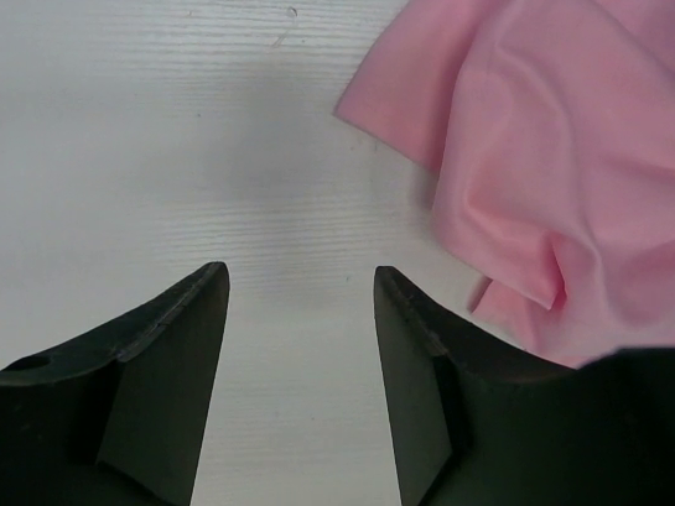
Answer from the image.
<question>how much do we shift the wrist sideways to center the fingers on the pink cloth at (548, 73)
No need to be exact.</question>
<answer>13 cm right</answer>
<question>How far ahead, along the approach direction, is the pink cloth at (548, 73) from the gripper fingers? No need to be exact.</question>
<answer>15 cm</answer>
